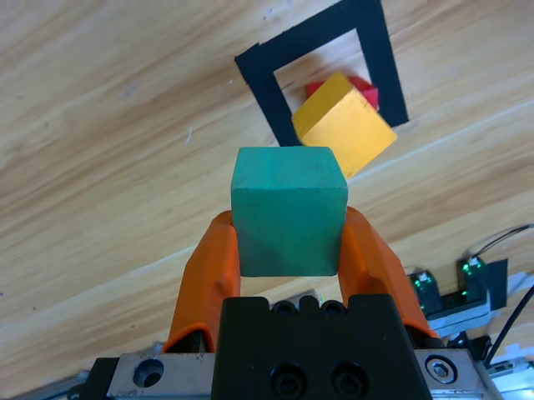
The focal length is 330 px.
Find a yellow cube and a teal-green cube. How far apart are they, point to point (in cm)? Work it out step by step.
Yellow cube: at (336, 120), depth: about 17.2 cm
Teal-green cube: at (289, 191), depth: about 11.3 cm
Offset across the image: about 4.9 cm
Depth offset = 17.2 - 11.3 = 5.9 cm
Distance = sqrt(offset across the image^2 + depth offset^2) = sqrt(4.9^2 + 5.9^2) = 7.7 cm
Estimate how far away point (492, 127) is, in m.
0.267
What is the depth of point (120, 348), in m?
0.398
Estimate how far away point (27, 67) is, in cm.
22.2
